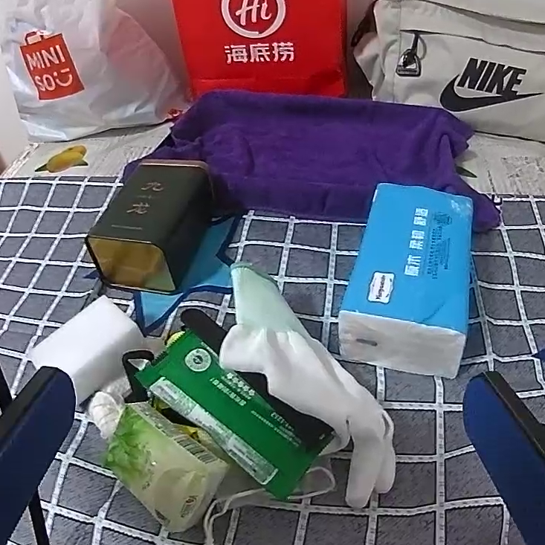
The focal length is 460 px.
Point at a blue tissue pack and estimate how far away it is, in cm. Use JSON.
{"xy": [402, 314], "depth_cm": 29.0}
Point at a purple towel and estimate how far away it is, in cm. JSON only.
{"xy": [303, 156], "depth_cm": 54.4}
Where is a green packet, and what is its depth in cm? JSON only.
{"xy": [187, 378], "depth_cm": 29.4}
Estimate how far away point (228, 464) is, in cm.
24.7
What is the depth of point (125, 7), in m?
0.68
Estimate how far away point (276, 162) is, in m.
0.54
